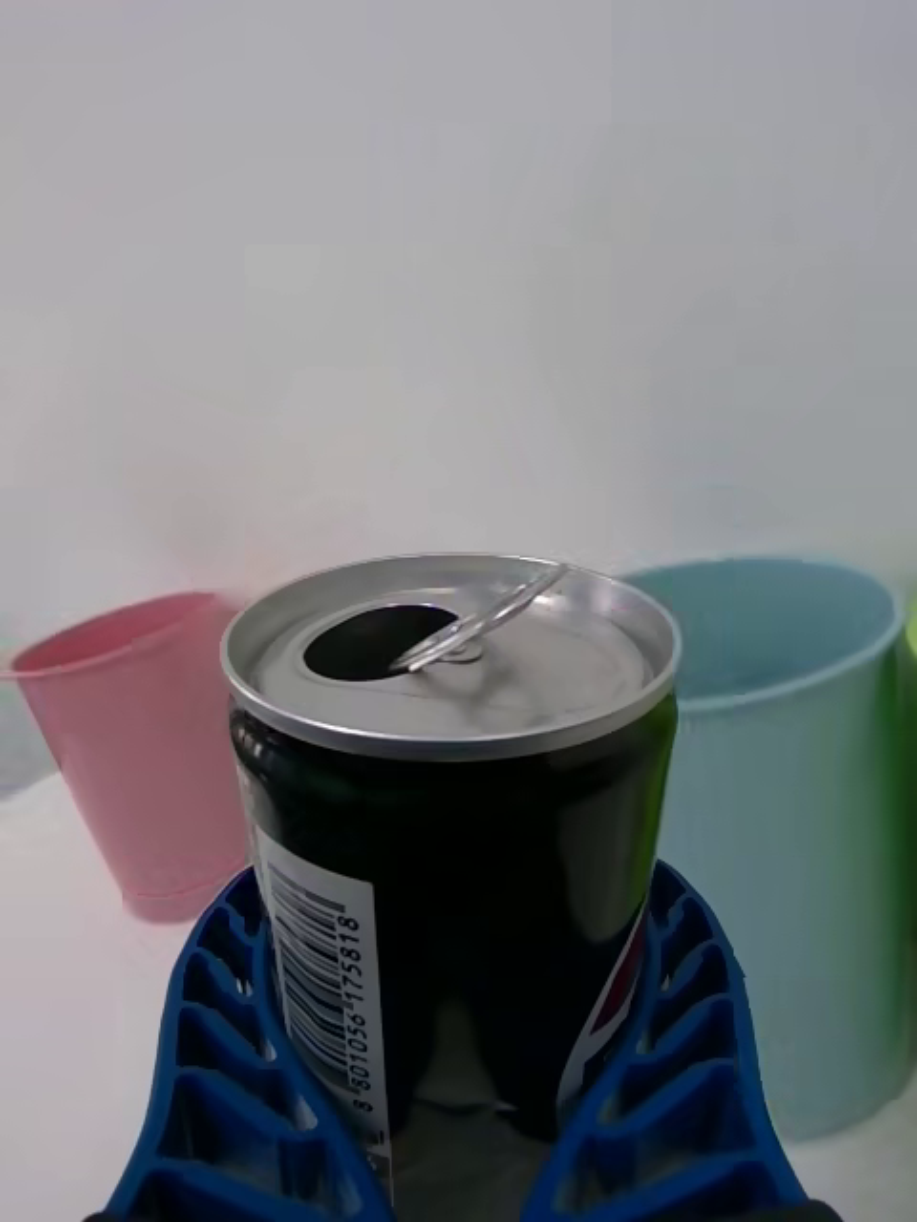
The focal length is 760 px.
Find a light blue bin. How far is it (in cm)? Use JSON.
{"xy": [784, 783], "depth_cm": 26.4}
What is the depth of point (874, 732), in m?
0.271
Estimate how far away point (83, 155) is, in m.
0.517
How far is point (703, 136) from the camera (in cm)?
32.7
